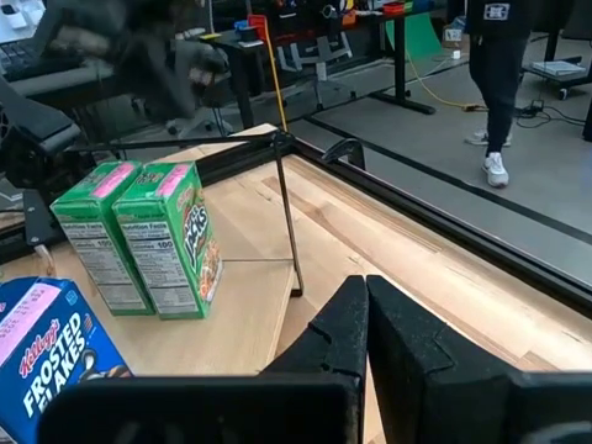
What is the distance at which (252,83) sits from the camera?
9.852 feet

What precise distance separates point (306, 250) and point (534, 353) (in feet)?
0.884

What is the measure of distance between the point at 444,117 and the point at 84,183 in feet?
9.870

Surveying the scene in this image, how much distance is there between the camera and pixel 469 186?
2095 millimetres

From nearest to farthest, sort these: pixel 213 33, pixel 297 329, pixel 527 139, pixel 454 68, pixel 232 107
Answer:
1. pixel 297 329
2. pixel 527 139
3. pixel 213 33
4. pixel 232 107
5. pixel 454 68

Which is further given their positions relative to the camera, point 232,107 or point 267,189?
point 232,107

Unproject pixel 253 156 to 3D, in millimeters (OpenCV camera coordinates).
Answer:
(-74, -117, 725)

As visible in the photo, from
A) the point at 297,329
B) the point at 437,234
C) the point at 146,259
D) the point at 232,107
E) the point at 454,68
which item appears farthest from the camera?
the point at 454,68

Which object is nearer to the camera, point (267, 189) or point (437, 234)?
point (437, 234)

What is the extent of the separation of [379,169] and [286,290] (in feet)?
6.986

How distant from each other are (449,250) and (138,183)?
1.101 ft

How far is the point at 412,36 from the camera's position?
4125 millimetres

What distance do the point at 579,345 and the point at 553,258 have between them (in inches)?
57.81

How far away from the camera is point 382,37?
4.380m

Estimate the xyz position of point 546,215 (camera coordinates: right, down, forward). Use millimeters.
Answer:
(1185, -32, 1795)

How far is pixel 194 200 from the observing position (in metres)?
0.358

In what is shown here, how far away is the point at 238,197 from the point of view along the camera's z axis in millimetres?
642

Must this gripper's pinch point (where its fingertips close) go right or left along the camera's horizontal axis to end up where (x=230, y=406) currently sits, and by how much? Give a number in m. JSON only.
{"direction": "left", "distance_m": 0.026}

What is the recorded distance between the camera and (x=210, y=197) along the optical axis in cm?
65.6

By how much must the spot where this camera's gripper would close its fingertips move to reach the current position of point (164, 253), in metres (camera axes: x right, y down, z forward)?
(-0.122, 0.006, 0.218)

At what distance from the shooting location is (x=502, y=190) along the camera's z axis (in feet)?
6.629

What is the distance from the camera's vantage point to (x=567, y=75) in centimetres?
289.7

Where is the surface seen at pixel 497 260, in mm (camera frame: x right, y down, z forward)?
(220, 43, 421)

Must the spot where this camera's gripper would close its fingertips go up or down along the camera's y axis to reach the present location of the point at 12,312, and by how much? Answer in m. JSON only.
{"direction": "down", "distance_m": 0.027}

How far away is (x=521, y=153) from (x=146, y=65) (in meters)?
2.465

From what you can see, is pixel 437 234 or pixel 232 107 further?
pixel 232 107

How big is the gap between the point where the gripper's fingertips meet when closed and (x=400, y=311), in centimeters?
2.8
